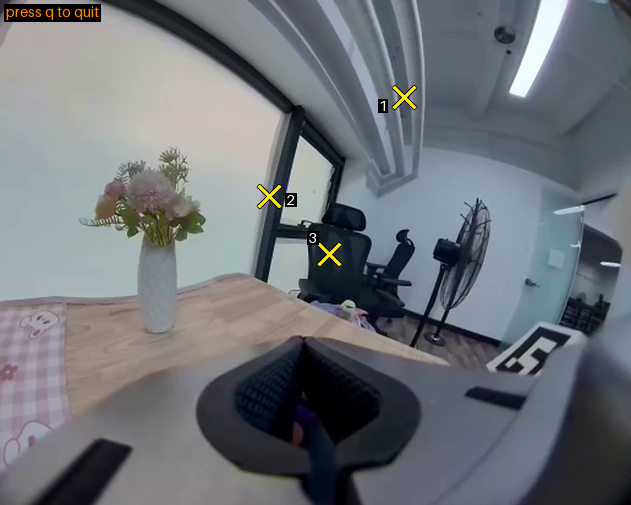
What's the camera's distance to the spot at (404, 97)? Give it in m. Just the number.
2.17

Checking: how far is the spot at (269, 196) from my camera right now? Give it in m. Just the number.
1.21

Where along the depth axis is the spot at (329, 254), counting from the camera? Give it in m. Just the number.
1.35

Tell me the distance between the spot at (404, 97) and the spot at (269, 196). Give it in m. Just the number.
2.78

